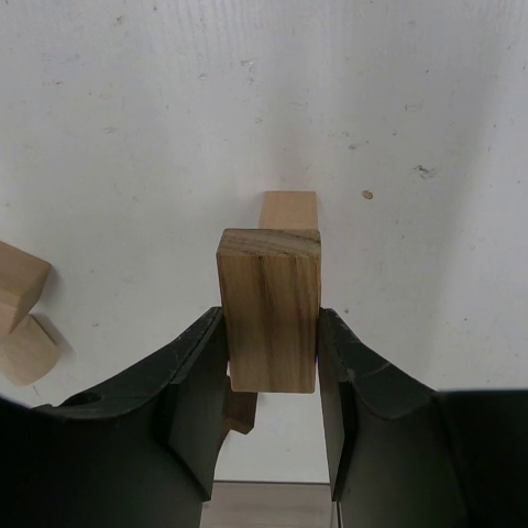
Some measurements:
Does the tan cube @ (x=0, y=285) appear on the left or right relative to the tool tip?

left

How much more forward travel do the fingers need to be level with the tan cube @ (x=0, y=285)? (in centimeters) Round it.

4

